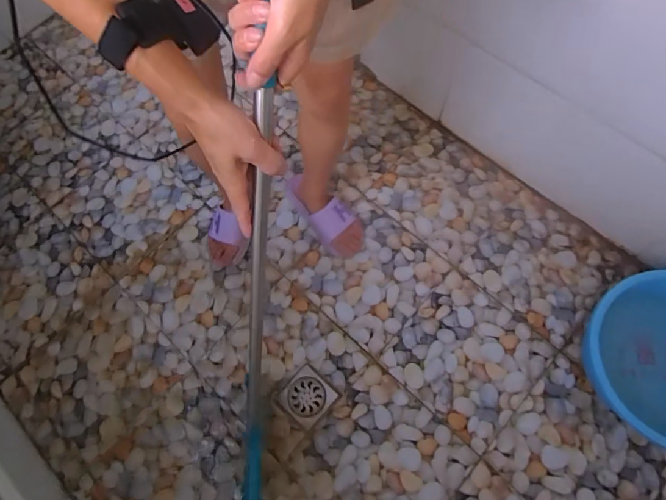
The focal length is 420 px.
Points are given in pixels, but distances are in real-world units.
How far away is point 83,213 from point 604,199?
1369 mm

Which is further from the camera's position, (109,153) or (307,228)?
(109,153)

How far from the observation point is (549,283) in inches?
40.75

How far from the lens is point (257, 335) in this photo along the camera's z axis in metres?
0.578

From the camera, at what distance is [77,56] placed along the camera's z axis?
53.70 inches

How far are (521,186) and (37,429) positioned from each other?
1327 mm

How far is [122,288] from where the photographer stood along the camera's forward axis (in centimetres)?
108.5

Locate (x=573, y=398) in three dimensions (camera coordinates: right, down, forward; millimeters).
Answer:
(536, 331, 932)

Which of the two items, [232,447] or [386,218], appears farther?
[386,218]

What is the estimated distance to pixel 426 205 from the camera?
1119 millimetres

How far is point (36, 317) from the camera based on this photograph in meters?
1.065

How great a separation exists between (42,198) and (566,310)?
4.708 ft

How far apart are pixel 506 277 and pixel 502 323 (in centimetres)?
11.8

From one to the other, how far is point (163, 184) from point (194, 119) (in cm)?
87.1

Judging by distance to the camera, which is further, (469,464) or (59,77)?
(59,77)

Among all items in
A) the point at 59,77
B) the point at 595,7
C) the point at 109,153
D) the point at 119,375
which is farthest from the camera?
the point at 59,77

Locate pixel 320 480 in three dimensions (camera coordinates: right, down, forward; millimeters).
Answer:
(-27, 490, 891)

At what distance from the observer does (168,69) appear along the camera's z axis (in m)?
0.350

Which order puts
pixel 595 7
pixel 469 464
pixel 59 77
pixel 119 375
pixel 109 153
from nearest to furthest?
1. pixel 595 7
2. pixel 469 464
3. pixel 119 375
4. pixel 109 153
5. pixel 59 77

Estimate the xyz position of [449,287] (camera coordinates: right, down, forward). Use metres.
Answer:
(0.290, 0.093, 1.038)

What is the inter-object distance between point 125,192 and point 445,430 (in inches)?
40.65

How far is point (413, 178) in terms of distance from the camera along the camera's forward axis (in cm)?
115.0

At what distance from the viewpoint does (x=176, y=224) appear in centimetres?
113.5
